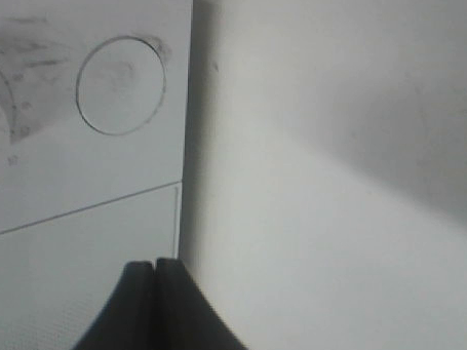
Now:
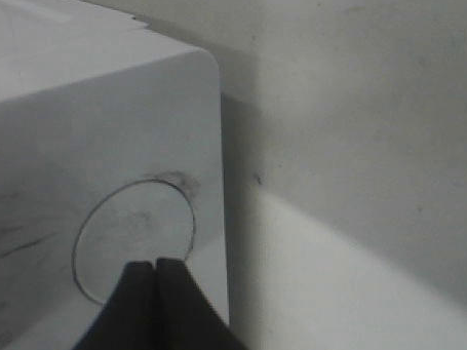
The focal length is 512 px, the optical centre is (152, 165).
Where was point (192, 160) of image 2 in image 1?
[169, 31]
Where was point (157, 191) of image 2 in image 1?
[141, 48]
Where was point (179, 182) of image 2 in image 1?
[157, 46]
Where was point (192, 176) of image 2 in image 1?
[167, 43]
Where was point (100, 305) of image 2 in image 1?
[92, 128]
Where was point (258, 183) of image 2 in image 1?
[215, 70]
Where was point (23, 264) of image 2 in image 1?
[43, 76]
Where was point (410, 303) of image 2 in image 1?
[306, 139]
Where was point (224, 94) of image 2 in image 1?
[197, 0]
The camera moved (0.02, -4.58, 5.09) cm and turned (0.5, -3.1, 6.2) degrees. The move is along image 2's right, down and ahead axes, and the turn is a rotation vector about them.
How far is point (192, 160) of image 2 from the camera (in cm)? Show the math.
In image 1: (169, 31)
Lens distortion: small
With the camera's turn undone = (169, 31) rotated by (-0.5, 3.1, -6.2) degrees = (182, 33)
Shift in y = 33 − 160 = -127 px
Pixels from centre = 33 − 165 = -132 px
Depth = (focal length × move down − pixels from centre × move ahead) ÷ shift = (512 × (-4.58) − (-132) × 5.09) ÷ (-127) = (-2344.96 − (-671.88)) ÷ (-127) = -1673.08 ÷ (-127) = 13.2 cm
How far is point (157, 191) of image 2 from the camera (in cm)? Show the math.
In image 1: (141, 48)
Lens distortion: small
With the camera's turn undone = (141, 48) rotated by (-0.5, 3.1, -6.2) degrees = (156, 53)
Shift in y = 53 − 191 = -138 px
Pixels from centre = 53 − 165 = -112 px
Depth = (focal length × move down − pixels from centre × move ahead) ÷ shift = (512 × (-4.58) − (-112) × 5.09) ÷ (-138) = (-2344.96 − (-570.08)) ÷ (-138) = -1774.88 ÷ (-138) = 12.9 cm
